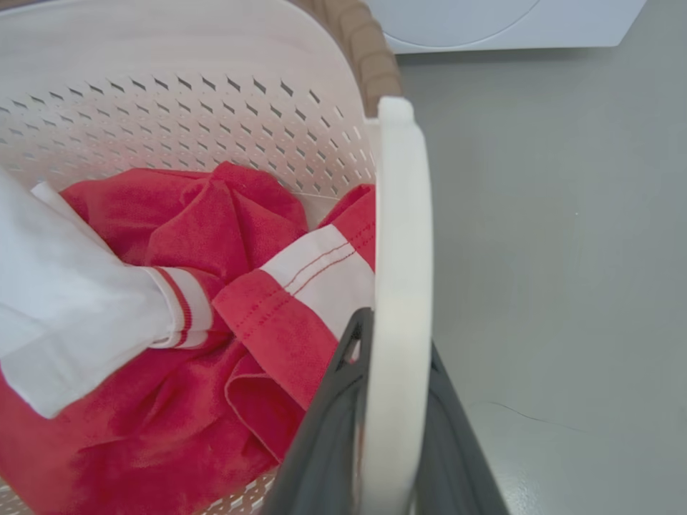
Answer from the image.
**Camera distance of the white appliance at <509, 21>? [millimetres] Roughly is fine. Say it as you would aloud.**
One hundred eighty-nine millimetres

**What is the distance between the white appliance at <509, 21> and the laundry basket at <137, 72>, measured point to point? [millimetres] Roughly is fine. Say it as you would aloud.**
One hundred ninety-one millimetres

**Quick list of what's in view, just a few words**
Basket, red and white clothes, gripper, grey floor, white appliance edge

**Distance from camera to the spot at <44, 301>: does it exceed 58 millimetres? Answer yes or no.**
Yes

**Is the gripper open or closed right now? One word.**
Closed

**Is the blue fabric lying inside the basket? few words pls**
No, the fabric is red and white

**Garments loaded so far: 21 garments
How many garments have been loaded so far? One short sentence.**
21 garments have been loaded so far.

